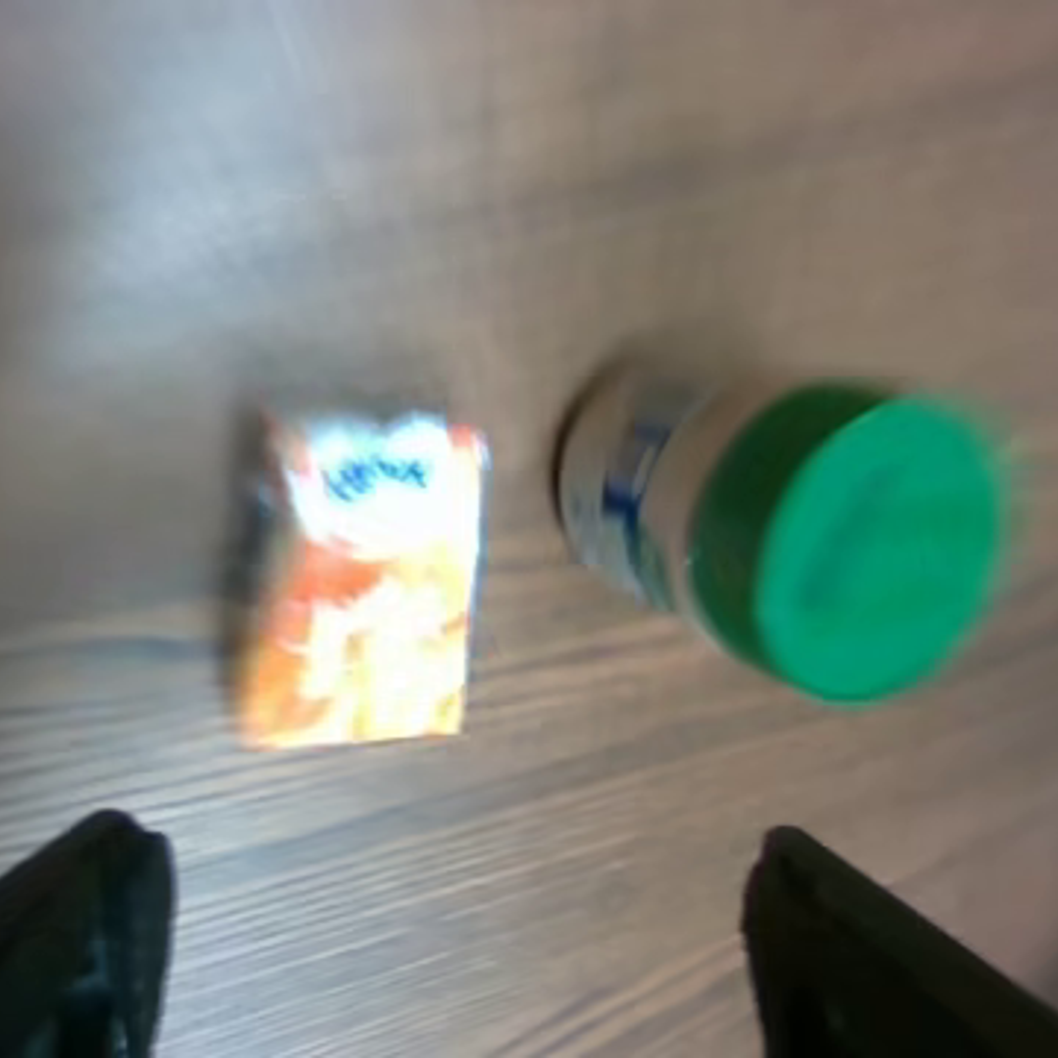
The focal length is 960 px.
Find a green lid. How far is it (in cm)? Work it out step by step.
Position in the image: (847, 512)
Edge pixels: (791, 682), (905, 398)
Size in pixels = sqrt((905 - 791)**2 + (682 - 398)**2) = 306 px
Physical size ~ 6.3 cm
Depth = focal length * physical size / size in pixels = 960 * 6.3 / 306 = 19.8 cm
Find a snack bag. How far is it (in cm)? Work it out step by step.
Position in the image: (351, 671)
Edge pixels: (346, 741), (377, 423)
Size in pixels = sqrt((377 - 346)**2 + (741 - 423)**2) = 320 px
Physical size ~ 7.6 cm
Depth = focal length * physical size / size in pixels = 960 * 7.6 / 320 = 22.8 cm
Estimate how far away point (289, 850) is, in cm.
26.3
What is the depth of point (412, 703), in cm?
23.4
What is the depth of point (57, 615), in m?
0.224
